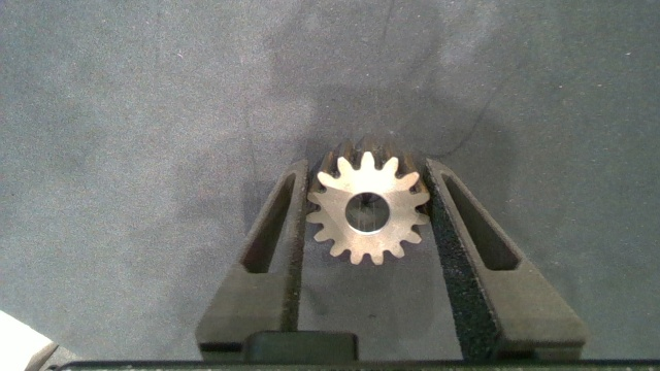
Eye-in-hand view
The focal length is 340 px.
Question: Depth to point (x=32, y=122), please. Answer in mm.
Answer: 134

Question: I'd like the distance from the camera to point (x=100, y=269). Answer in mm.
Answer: 161

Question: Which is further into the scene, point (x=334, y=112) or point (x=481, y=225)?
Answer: point (x=334, y=112)

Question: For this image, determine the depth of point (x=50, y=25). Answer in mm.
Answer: 119

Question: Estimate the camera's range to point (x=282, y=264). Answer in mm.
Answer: 77

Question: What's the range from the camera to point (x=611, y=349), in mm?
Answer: 154

